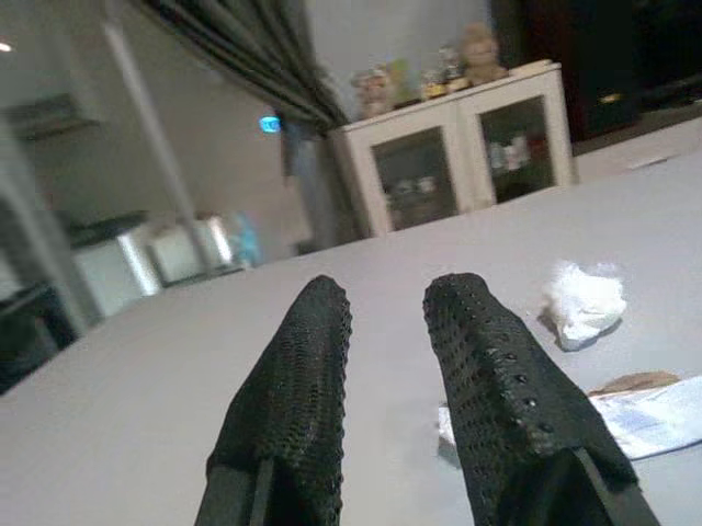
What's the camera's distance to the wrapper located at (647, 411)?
21.2cm
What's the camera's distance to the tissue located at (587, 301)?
29.3cm
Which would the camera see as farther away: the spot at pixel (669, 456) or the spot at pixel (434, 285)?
the spot at pixel (669, 456)
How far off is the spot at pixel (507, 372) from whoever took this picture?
6.4cm
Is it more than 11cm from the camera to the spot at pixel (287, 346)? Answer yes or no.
no
